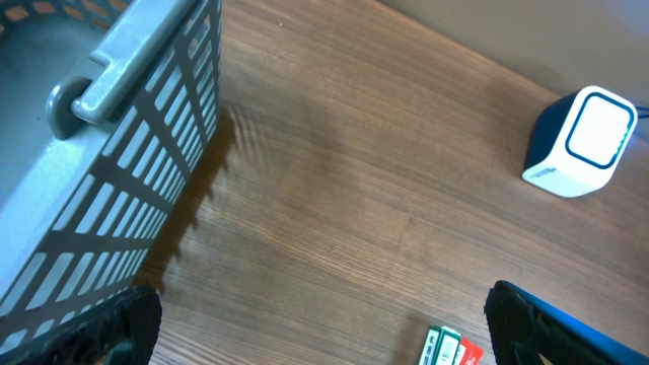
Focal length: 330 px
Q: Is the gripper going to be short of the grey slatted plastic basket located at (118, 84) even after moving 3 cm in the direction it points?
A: yep
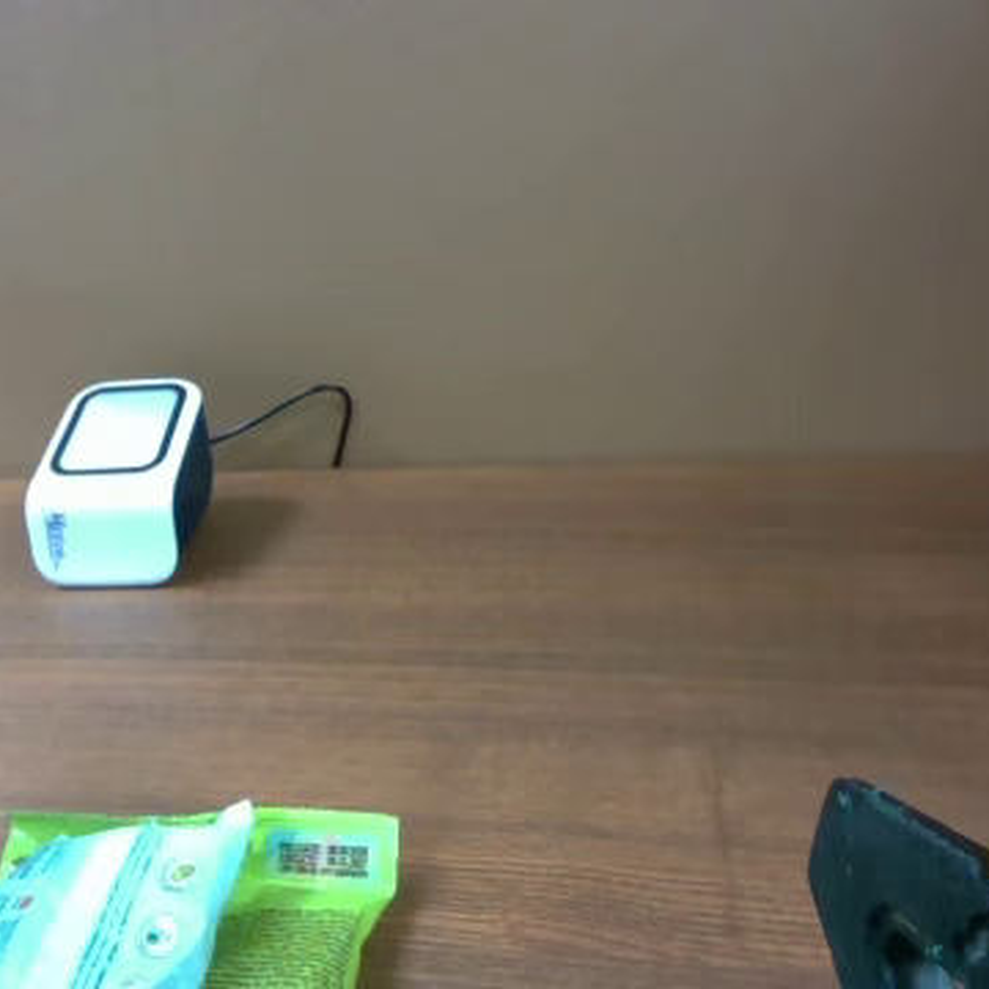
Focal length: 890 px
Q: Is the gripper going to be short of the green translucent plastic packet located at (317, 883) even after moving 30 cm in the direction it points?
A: nope
